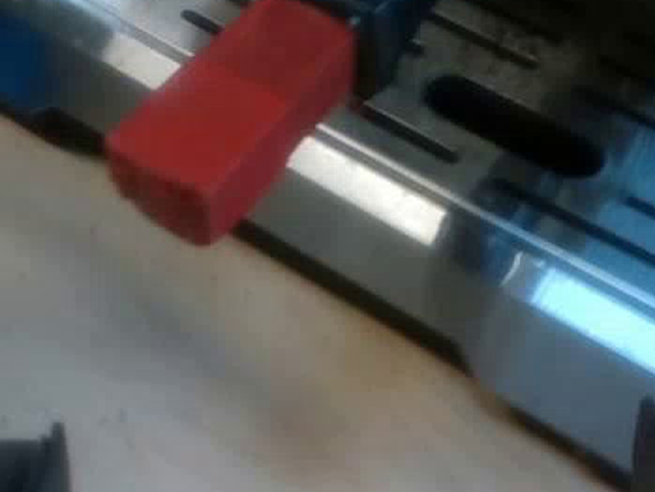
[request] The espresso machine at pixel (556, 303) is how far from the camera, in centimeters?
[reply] about 29.6 cm
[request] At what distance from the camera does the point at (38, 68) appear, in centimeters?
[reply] about 36.5 cm
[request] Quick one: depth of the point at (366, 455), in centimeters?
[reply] about 32.4 cm
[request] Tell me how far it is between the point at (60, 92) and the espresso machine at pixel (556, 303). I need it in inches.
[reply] about 6.8 in
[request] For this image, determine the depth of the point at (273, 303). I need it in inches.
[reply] about 14.0 in
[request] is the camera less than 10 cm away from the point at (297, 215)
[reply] nope
